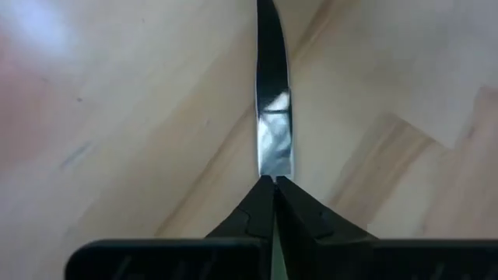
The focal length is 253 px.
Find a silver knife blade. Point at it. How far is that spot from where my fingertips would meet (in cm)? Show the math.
Where the fingertips would meet: pixel (274, 186), depth ≈ 11.0 cm
Silver knife blade: pixel (271, 117), depth ≈ 12.7 cm
Ahead = object depth - fingertip depth = 12.7 - 11.0 = 1.7 cm
Right of the fingertips ≈ 0.0 cm
Down from the fingertips ≈ -3.2 cm
Total distance = √(ahead² + right² + down²) = √(1.7² + 0.0² + (-3.2)²) = 3.6 cm
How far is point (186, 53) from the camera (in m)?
0.14
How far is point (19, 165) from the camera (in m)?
0.12
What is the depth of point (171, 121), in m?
0.13
